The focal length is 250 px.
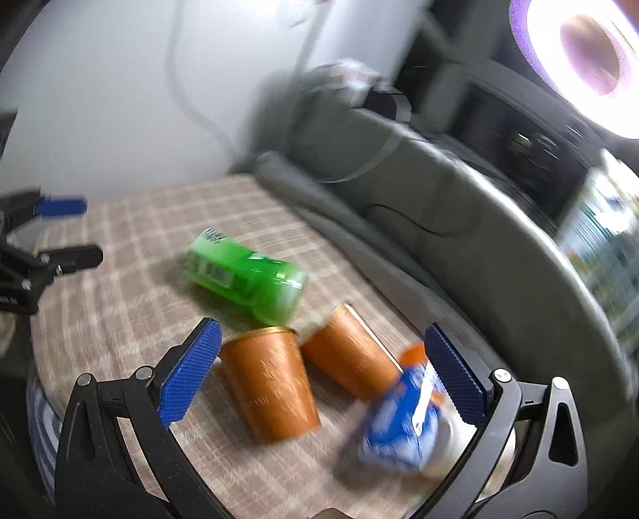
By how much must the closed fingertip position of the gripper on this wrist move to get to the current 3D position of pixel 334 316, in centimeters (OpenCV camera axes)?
(1.0, 1.8, 7.3)

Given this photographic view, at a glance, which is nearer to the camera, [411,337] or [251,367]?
[251,367]

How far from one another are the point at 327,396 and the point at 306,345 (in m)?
0.07

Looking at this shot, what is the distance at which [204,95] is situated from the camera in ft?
1.08

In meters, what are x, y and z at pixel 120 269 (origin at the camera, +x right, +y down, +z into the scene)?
(-0.234, 0.020, 0.215)

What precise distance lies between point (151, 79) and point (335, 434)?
525 mm

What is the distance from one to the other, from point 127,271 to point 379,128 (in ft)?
1.27

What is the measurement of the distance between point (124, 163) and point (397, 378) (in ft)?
1.67

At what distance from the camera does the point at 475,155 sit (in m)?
0.86

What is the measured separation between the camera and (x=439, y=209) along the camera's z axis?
0.961 feet

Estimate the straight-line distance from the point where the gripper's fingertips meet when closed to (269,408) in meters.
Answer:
0.08

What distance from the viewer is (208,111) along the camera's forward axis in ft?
1.18

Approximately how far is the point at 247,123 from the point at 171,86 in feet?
0.61

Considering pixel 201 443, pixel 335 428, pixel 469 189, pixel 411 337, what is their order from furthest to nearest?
pixel 411 337 > pixel 469 189 > pixel 335 428 > pixel 201 443

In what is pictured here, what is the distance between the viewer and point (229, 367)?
16.1cm

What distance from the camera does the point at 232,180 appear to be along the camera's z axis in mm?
429

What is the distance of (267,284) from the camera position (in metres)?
0.22

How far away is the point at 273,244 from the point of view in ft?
1.12

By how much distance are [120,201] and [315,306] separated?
0.34 meters

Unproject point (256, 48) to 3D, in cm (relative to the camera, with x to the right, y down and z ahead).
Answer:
(-11.6, -36.6, 31.7)

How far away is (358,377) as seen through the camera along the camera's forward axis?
7.52 inches

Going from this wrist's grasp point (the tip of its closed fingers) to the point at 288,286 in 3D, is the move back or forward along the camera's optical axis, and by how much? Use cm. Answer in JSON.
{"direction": "forward", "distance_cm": 8.9}

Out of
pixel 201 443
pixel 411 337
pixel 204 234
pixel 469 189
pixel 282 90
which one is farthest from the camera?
pixel 282 90

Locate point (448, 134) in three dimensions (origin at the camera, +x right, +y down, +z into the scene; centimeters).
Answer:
(57.2, -52.7, 90.5)

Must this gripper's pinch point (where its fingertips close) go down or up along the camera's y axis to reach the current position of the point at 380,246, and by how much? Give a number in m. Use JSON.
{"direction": "up", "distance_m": 0.046}

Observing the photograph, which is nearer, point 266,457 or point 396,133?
point 266,457
